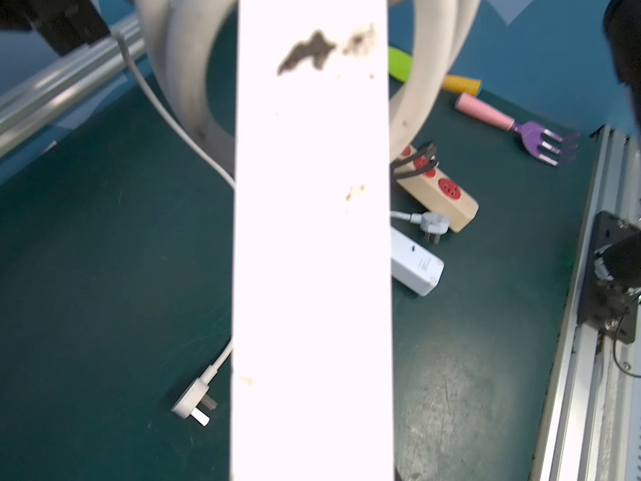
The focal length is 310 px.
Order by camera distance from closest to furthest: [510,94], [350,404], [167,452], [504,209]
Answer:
1. [350,404]
2. [167,452]
3. [504,209]
4. [510,94]

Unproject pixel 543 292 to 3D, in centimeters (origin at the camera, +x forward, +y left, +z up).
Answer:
(42.9, -30.7, -6.8)

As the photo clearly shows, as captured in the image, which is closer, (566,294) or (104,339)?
(104,339)

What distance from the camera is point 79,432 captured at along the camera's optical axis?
0.927ft

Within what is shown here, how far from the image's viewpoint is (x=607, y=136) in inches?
23.29

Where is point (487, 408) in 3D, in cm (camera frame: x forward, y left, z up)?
(34.9, -19.1, -18.1)

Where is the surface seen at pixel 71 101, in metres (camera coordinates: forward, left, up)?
(0.371, 0.298, 0.155)

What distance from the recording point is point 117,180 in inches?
15.96

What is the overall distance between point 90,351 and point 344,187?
375 millimetres

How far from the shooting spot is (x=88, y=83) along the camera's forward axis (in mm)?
381

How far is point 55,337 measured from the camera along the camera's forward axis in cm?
31.5

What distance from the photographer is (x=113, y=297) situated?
341mm

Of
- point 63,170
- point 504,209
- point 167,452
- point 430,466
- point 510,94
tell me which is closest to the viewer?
point 167,452

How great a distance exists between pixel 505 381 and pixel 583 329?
0.477 ft

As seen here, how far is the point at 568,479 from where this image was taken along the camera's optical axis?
0.330 metres

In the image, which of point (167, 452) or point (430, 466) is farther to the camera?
point (430, 466)

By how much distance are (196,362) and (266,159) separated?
0.324 meters

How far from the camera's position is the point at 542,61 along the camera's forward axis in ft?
1.862

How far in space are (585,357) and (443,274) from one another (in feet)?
0.664

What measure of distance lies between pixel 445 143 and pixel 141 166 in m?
0.470

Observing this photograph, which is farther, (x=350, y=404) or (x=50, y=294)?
(x=50, y=294)

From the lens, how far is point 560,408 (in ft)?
1.190
